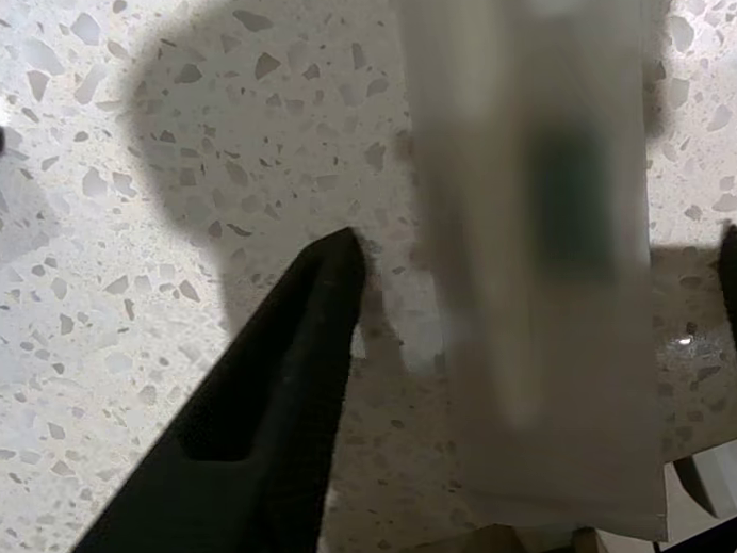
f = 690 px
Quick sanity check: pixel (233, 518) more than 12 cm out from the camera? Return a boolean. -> False
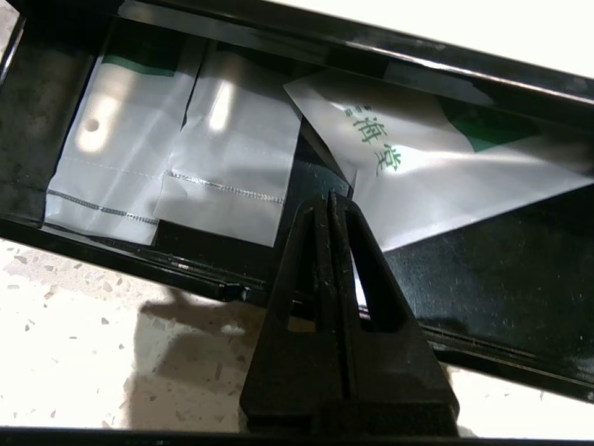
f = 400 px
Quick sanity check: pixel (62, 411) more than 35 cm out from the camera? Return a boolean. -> False
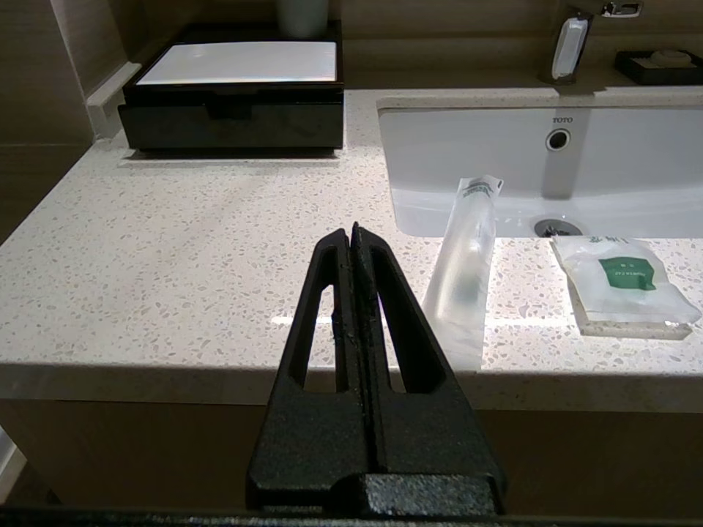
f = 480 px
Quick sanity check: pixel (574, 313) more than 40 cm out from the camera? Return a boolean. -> False
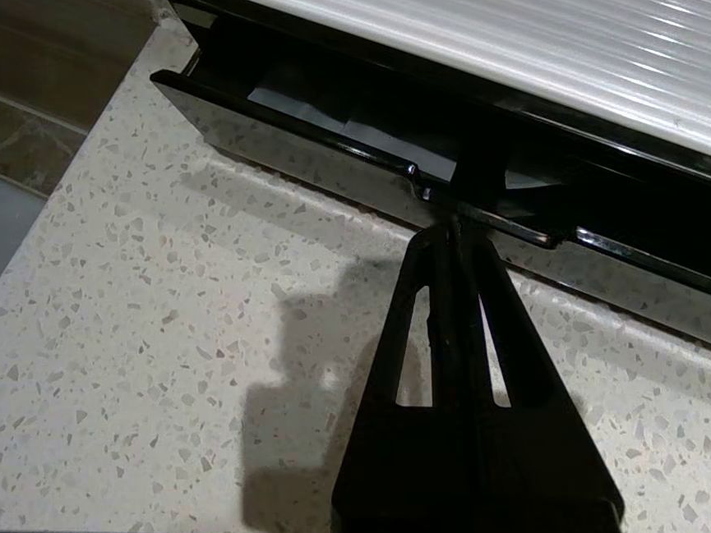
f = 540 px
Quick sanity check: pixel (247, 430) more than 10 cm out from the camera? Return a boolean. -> True
